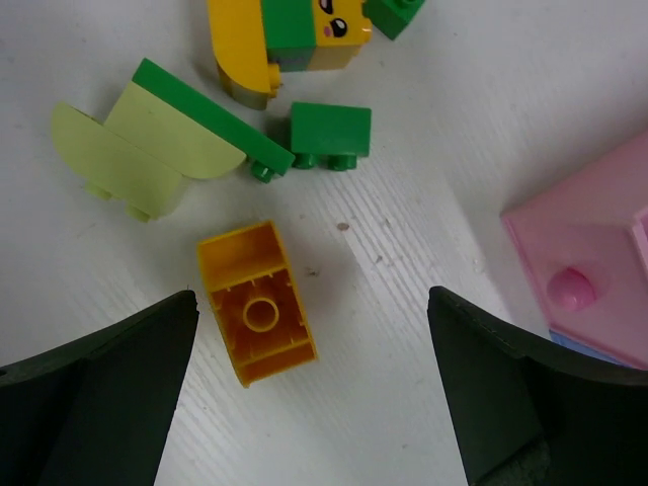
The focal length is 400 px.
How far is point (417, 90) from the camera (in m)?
0.19
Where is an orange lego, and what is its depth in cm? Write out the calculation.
Pixel: (248, 280)
Edge pixels: (233, 232), (278, 372)
Apparent span = √((278 − 233)² + (372 − 232)²) = 147 px
Actual span ≈ 5.9 cm
Depth = focal length × actual span ÷ apparent span = 400 × 5.9 ÷ 147 = 16.1 cm
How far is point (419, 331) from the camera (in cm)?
20.8
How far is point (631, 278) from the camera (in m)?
0.15
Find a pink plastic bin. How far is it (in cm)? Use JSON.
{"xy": [579, 235], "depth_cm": 16.2}
